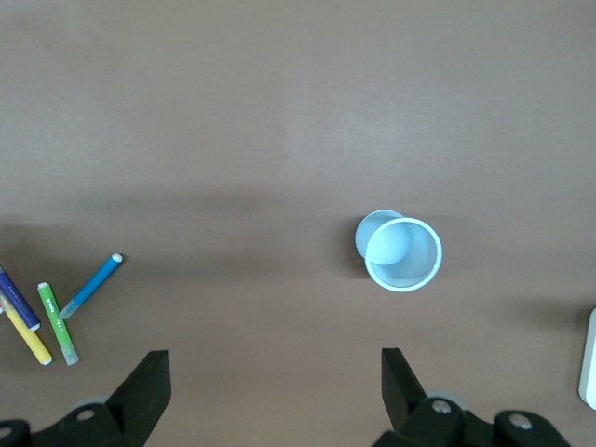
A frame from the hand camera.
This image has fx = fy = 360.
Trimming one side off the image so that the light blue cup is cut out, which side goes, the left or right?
Right.
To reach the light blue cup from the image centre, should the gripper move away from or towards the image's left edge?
Away from.
